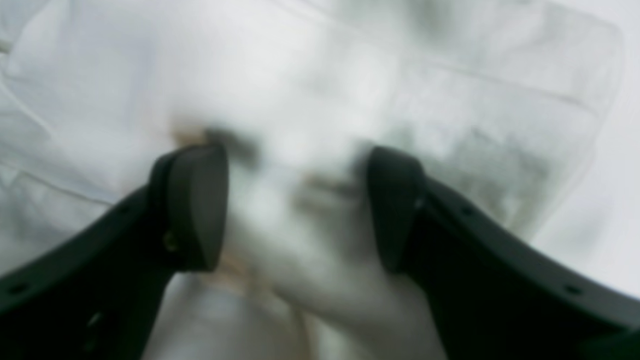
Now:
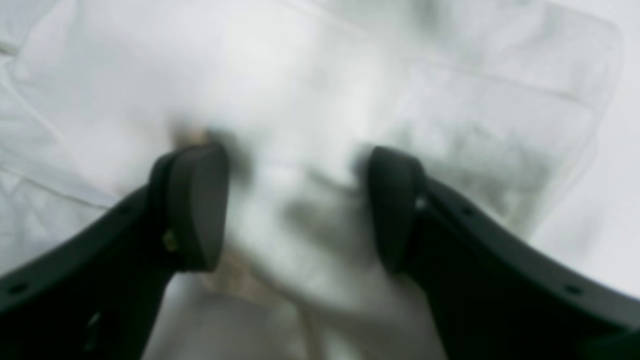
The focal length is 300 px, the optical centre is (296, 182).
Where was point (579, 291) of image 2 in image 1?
on the gripper
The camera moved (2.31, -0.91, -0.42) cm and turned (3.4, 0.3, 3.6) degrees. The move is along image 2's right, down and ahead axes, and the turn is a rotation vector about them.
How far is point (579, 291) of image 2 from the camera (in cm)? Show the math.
Same point in image 1: it moves with the camera, so can't triangulate
Depth ≈ 5.2 cm
